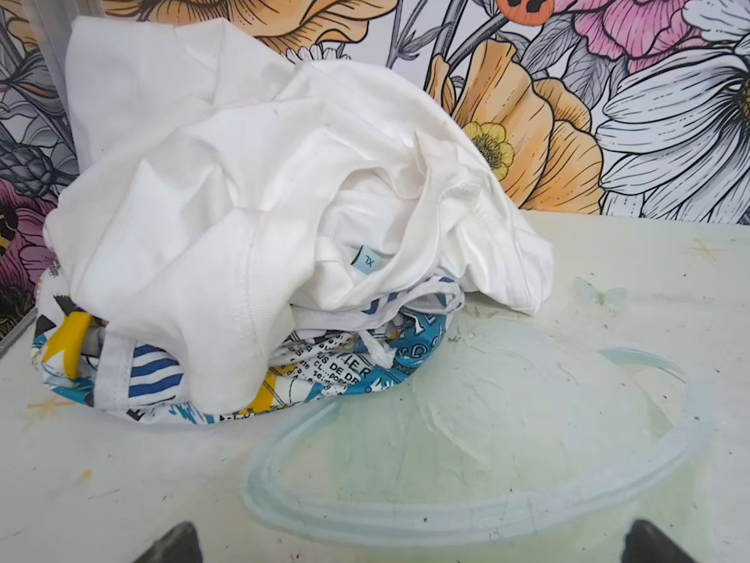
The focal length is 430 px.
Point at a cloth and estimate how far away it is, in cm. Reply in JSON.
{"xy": [261, 170], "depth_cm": 20.7}
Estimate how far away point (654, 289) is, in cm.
35.3
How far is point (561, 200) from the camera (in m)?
0.464
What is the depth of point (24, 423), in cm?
22.5
